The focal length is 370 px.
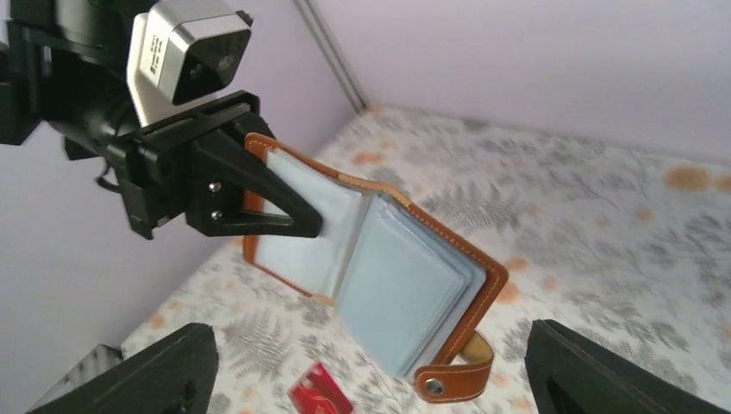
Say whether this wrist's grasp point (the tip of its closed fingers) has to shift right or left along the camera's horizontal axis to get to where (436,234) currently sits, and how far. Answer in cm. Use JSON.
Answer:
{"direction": "right", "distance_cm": 3.2}

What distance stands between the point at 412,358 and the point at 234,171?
14.0 centimetres

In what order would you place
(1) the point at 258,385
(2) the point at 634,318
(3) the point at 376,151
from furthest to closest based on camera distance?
(3) the point at 376,151, (1) the point at 258,385, (2) the point at 634,318

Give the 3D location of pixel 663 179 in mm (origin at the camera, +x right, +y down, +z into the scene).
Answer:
(345, -35, 426)

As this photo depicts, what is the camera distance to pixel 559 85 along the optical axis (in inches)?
19.07

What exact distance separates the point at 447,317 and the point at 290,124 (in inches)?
27.08

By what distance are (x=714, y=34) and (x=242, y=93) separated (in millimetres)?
417

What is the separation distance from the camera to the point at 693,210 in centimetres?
38.8

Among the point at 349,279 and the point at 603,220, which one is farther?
the point at 603,220

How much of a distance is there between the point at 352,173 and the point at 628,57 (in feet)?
1.483

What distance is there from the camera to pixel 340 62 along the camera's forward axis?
79.9 centimetres

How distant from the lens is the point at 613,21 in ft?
1.255

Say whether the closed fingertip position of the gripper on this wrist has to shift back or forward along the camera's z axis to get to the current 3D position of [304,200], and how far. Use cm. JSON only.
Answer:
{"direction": "forward", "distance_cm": 11.0}

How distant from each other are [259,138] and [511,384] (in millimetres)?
327

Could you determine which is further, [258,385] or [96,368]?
[96,368]

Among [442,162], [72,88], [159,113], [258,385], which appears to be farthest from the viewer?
[442,162]

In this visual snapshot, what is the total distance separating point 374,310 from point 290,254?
6.3 cm

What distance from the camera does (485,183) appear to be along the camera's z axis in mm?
545

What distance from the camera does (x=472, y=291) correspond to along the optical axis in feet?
0.563

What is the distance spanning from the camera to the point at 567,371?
0.078 m

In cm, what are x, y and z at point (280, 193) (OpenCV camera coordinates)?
(-4.7, -0.9, 20.2)

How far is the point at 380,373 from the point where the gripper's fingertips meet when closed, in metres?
0.362

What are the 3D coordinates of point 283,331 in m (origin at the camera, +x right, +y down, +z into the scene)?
(-0.120, 0.173, 0.528)

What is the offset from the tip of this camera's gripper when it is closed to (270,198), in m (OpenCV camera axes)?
(-0.056, -0.040, 0.110)

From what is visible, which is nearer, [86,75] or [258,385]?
[86,75]

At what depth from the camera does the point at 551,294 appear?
1.300ft

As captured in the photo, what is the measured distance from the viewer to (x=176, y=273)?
2.445ft
